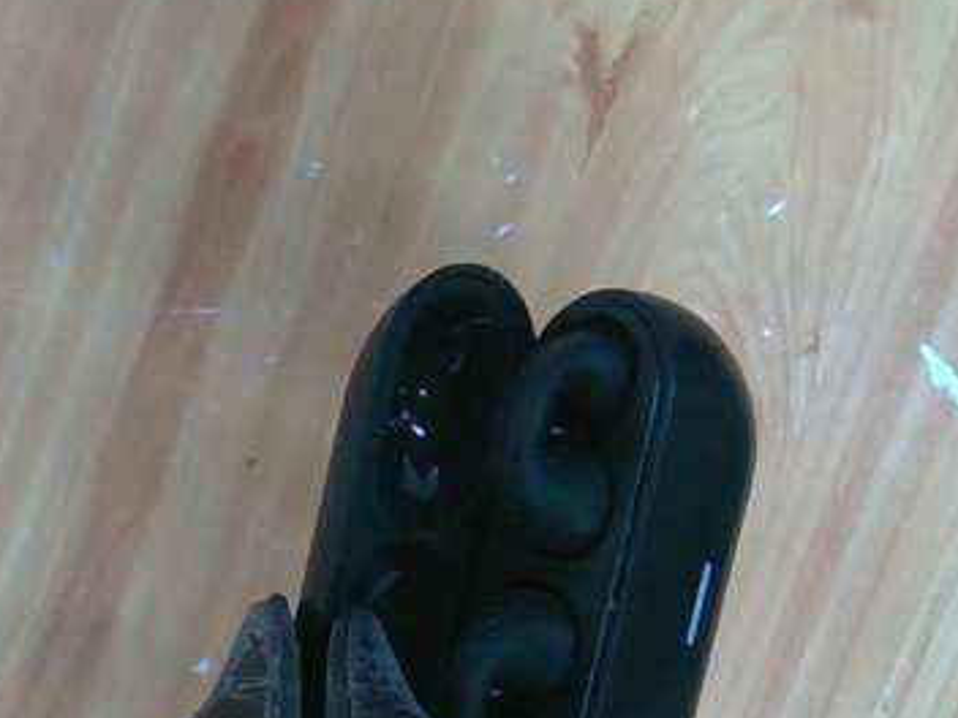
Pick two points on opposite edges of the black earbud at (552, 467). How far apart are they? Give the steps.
Physical size ≈ 2.5 cm
Edges: (539, 548), (576, 333)
Size in pixels = √((576 − 539)² + (548 − 333)²) = 218 px
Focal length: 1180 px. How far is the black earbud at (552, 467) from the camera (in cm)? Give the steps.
Depth = focal length × physical size ÷ size in pixels = 1180 × 2.5 ÷ 218 = 13.5 cm
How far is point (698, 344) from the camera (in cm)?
13.2
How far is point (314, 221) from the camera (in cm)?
24.1
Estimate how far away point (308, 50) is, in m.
0.241
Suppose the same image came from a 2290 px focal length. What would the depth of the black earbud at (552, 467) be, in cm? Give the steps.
Depth = focal length × physical size ÷ size in pixels = 2290 × 2.5 ÷ 218 = 26.3 cm
